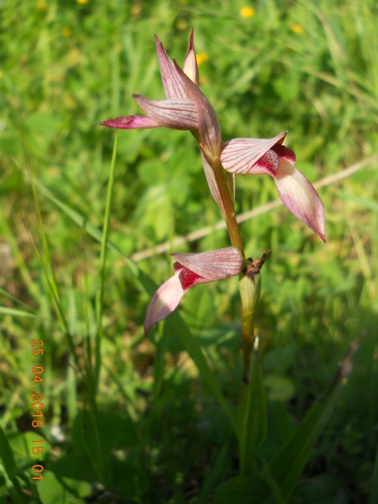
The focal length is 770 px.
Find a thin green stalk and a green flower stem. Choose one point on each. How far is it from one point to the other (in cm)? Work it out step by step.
Thin green stalk: at (103, 266), depth: about 29.4 cm
Green flower stem: at (248, 312), depth: about 27.4 cm
Difference in the image plane: about 5.6 cm
Depth difference = 29.4 - 27.4 = 2.0 cm
Total distance = sqrt(difference in the image plane^2 + depth difference^2) = sqrt(5.6^2 + 2.0^2) = 5.9 cm
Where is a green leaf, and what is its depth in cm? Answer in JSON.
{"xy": [309, 431], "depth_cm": 28.9}
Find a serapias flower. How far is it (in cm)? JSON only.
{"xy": [177, 104], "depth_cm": 24.8}
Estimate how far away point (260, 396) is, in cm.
28.2
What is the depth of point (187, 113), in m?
0.249
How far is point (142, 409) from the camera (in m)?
0.385
